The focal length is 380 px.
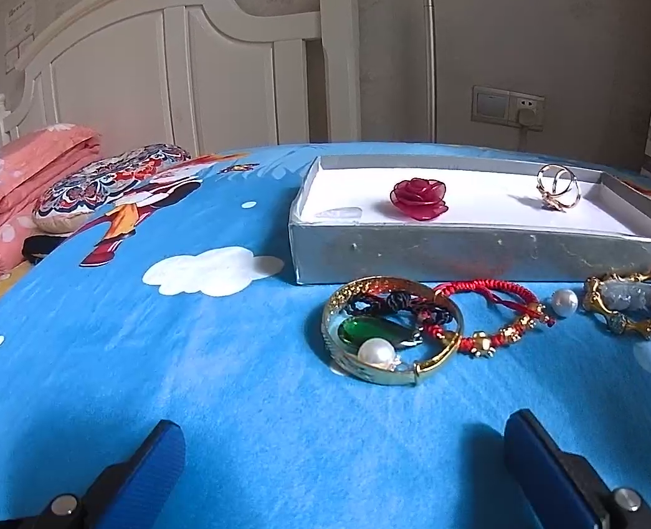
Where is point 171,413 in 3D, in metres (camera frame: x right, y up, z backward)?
(-0.057, -0.053, -0.125)

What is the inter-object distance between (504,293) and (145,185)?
404mm

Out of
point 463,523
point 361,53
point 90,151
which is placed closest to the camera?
point 463,523

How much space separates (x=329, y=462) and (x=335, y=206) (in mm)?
209

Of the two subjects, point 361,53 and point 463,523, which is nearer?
point 463,523

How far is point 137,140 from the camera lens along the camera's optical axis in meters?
1.028

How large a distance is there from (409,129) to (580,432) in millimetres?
868

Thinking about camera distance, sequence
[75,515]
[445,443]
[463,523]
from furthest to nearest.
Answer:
[445,443]
[463,523]
[75,515]

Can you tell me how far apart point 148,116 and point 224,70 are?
283 mm

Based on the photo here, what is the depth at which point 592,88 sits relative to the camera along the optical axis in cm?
68.5

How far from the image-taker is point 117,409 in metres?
0.126

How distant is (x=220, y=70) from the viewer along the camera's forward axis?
88.0cm

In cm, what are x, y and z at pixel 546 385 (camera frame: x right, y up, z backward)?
(8.4, -4.4, -12.3)

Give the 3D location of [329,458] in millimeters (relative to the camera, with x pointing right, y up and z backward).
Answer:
(1, -59, -106)

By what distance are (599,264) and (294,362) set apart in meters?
0.176

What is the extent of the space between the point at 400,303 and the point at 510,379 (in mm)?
58

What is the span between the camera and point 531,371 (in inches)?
5.14

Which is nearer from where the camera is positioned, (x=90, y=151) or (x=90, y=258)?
(x=90, y=258)

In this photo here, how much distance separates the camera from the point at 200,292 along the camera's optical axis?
7.88 inches

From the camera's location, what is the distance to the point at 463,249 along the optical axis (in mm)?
181

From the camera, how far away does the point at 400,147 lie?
51.9 centimetres

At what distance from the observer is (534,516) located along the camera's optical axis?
7.9 centimetres

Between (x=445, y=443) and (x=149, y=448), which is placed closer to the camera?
(x=149, y=448)
